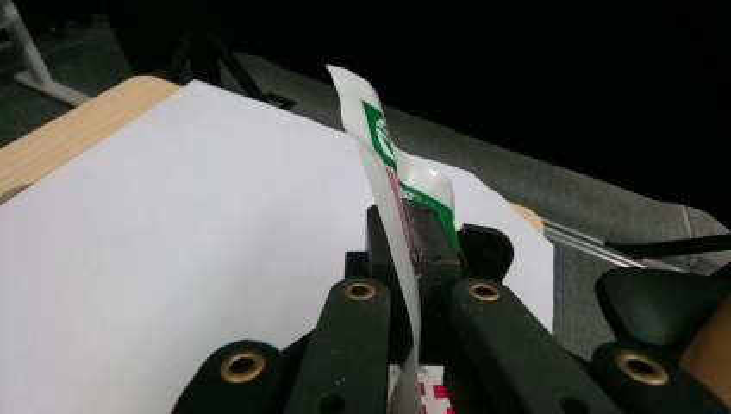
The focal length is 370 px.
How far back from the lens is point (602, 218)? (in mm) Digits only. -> 1468
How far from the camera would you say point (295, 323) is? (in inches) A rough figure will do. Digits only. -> 12
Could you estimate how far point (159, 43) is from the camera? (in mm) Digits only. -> 1391
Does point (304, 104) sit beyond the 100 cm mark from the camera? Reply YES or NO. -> YES
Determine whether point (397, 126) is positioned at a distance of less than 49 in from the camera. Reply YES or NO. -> NO
